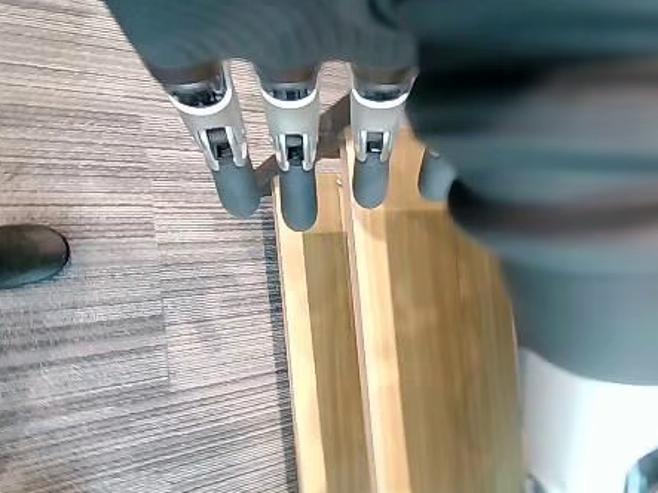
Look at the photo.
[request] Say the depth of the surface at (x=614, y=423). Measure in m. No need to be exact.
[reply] 0.06 m
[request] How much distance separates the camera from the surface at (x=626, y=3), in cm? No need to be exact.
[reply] 4 cm
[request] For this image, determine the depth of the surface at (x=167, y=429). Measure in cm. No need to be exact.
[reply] 52 cm
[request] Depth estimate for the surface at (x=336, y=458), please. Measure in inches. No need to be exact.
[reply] 20 in
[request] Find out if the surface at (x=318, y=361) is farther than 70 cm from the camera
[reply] No
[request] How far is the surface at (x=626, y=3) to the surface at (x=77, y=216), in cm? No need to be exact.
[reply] 56 cm
